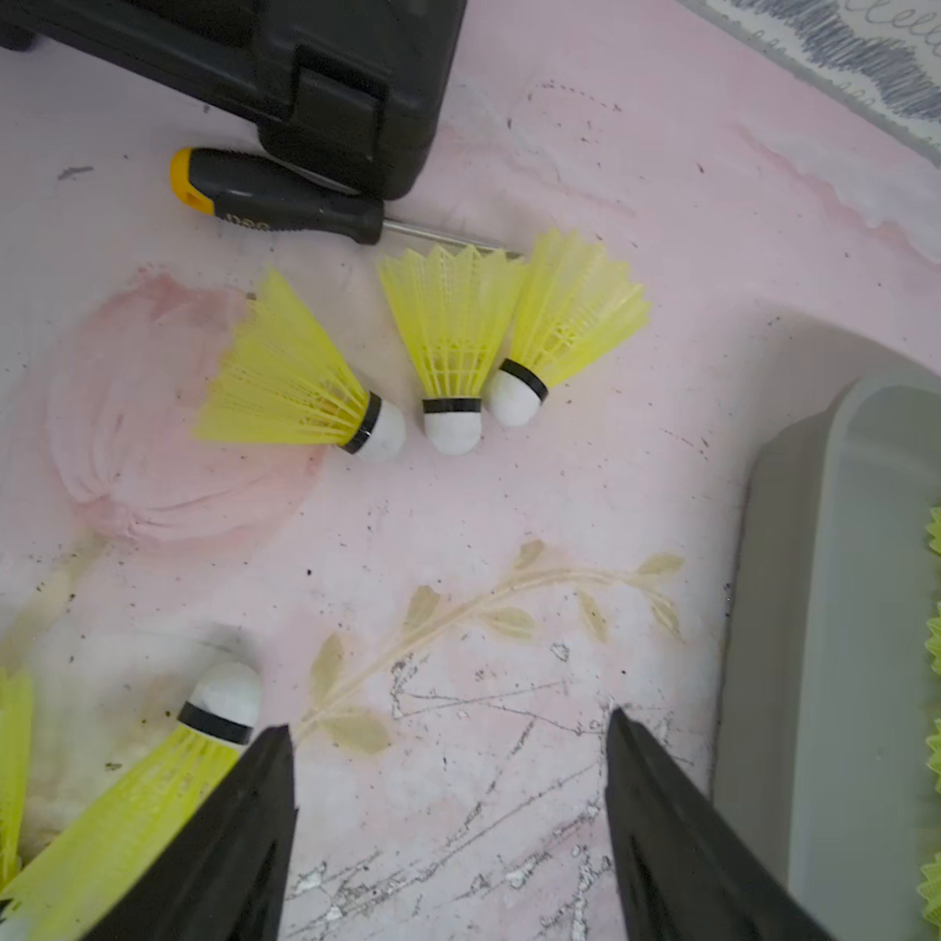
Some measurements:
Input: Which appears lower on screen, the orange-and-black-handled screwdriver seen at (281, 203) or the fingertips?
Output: the fingertips
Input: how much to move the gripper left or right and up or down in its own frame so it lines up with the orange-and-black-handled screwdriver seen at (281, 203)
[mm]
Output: 71 millimeters left; 77 millimeters up
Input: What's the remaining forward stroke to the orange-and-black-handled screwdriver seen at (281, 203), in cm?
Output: 18.1 centimeters
